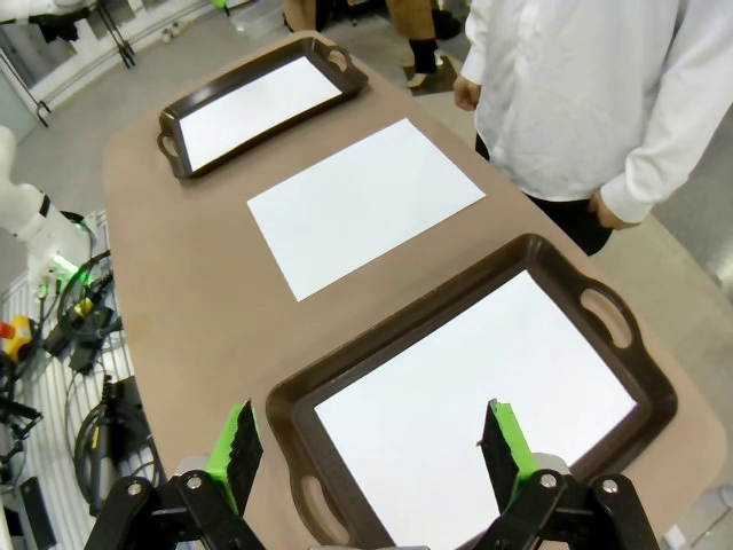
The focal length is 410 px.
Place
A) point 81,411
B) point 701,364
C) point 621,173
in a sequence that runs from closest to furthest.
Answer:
point 621,173 < point 81,411 < point 701,364

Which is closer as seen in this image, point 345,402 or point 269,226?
point 345,402

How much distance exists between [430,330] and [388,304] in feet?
0.206

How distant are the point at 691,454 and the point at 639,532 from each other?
0.435 metres

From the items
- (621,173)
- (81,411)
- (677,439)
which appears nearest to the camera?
(677,439)

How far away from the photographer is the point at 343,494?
0.392 m

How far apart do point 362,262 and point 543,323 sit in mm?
238

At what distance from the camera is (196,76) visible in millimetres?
2606

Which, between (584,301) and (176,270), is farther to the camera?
(176,270)

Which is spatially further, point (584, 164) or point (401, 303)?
point (584, 164)

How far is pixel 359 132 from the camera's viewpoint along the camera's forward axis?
0.658 meters

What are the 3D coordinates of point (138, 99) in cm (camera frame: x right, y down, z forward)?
(-180.8, -144.9, 264.9)

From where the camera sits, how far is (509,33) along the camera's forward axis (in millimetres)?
523

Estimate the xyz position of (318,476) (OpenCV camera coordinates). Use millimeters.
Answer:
(-53, 203, 405)

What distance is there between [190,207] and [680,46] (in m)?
0.778

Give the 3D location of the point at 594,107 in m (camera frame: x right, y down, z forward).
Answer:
(0.328, -0.257, 0.499)

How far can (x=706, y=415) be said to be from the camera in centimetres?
35.5

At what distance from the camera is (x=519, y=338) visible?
17.40 inches

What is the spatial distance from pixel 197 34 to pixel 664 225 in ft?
12.543

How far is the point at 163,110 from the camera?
767 mm

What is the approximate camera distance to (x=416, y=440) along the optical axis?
0.409m

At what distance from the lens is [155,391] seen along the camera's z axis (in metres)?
0.490

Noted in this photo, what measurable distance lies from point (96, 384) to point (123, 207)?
1.135 ft
